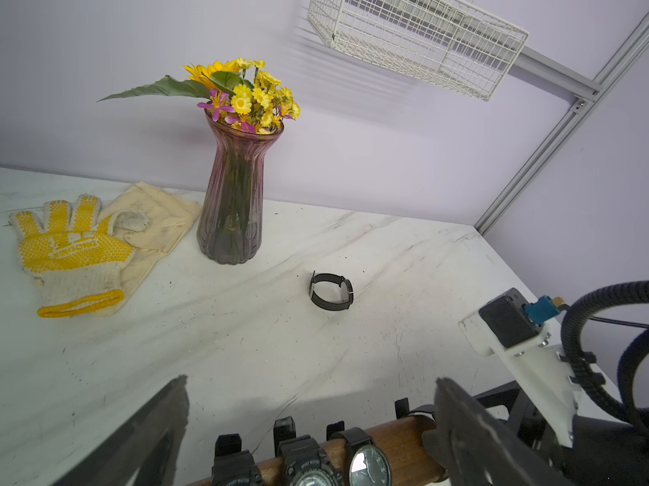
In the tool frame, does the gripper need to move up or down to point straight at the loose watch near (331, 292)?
Down
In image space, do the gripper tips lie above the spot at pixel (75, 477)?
Yes
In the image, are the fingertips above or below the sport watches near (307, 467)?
Above
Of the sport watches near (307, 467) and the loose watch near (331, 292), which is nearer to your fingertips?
The sport watches
